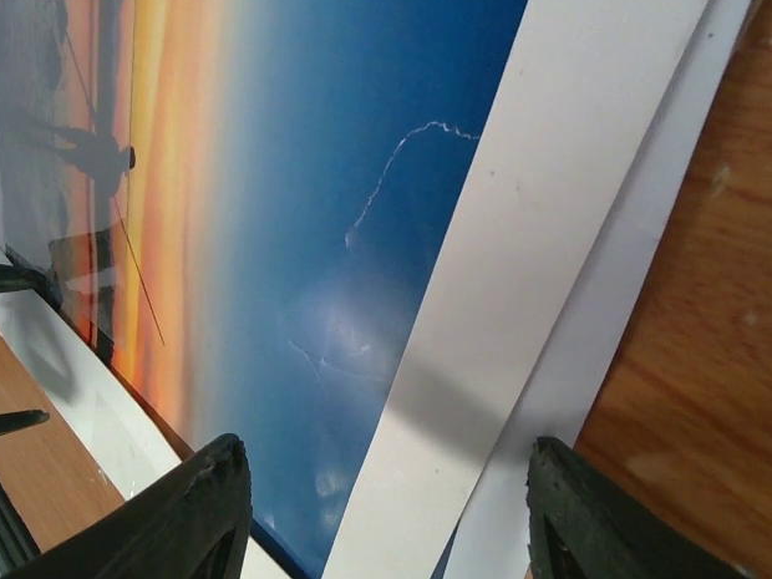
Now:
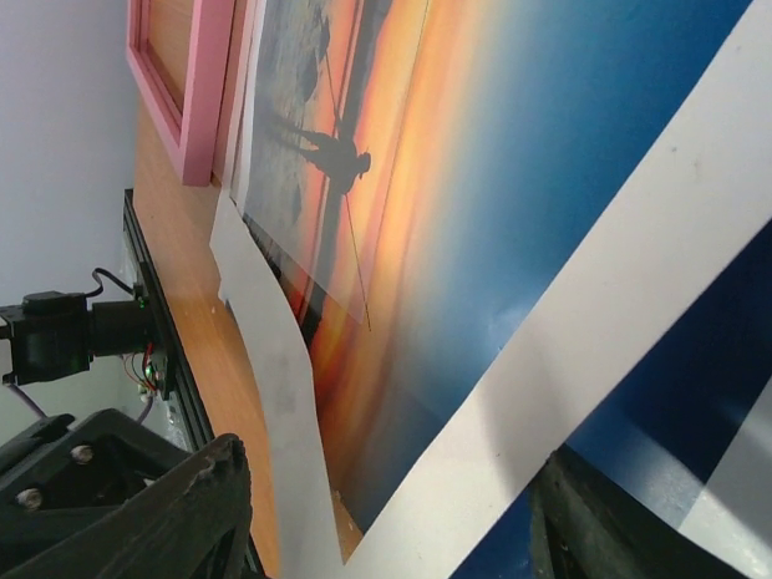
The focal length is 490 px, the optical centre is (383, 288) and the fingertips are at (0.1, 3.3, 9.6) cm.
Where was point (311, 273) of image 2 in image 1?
[93, 292]
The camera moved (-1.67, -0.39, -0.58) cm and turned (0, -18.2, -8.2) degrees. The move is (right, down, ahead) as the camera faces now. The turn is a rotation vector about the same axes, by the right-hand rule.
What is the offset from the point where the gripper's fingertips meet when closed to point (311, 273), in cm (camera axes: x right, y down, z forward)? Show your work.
In image 1: (93, 292)
Lens distortion: small, but the point shifts too little to triangulate reliably
Depth ≈ 22.8 cm
Right of the camera = (x − centre x) × depth ÷ focal length = (311 − 383) × 22.8 ÷ 490 = -3.4 cm
Down from the camera = (y − centre y) × depth ÷ focal length = (273 − 288) × 22.8 ÷ 490 = -0.7 cm
Offset = (right, down, depth) − fingertips = (-3.4, -0.7, 22.8) − (0.1, 3.3, 9.6) = (-3.5, -4.0, 13.2) cm
Would the fingertips close on that exact spot? no
